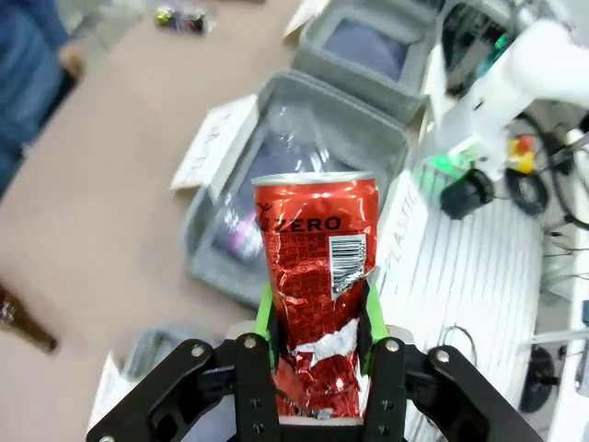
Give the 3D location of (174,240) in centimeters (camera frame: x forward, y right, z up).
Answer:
(43.0, -16.3, -2.0)

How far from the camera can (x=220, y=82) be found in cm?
51.8

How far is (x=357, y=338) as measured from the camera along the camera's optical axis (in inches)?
5.35

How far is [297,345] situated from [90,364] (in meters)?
0.38

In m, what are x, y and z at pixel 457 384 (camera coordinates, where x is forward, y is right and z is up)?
(0.088, 0.051, -0.050)

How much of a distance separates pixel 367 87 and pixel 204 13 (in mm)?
329

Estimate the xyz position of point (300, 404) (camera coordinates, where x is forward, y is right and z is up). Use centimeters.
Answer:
(13.8, 0.2, -8.2)

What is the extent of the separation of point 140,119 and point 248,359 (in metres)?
0.49

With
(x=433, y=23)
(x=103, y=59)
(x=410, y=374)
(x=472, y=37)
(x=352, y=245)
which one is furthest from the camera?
(x=472, y=37)

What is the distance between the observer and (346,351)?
13.6 cm

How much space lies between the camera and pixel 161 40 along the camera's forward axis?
1.735 ft

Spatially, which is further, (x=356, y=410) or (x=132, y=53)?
(x=132, y=53)

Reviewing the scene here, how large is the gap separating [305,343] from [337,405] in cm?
3.6

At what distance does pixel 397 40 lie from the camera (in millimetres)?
618

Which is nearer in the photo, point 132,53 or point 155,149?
point 155,149

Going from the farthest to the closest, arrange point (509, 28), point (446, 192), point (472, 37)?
point (472, 37), point (509, 28), point (446, 192)

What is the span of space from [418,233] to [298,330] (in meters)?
0.35

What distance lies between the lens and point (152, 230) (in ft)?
1.41

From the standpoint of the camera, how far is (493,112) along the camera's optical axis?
568mm

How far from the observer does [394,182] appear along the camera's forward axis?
428 mm

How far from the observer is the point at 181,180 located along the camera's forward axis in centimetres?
39.8

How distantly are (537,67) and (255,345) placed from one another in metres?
0.59

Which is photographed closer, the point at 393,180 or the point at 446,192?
the point at 393,180
